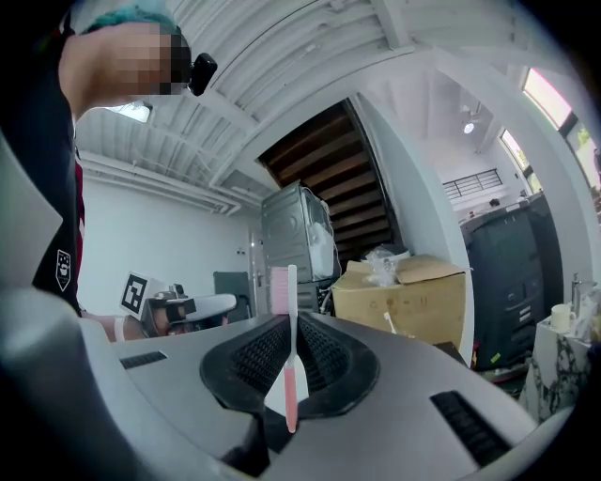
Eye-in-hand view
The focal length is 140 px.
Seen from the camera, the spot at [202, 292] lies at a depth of 1.85 metres.
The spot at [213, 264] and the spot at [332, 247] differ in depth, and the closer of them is the spot at [332, 247].
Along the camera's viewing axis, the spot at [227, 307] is 0.18 metres out.
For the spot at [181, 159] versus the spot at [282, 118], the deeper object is the spot at [181, 159].
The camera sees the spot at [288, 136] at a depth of 1.58 metres.
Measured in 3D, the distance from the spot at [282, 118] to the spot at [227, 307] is 1.64 metres.
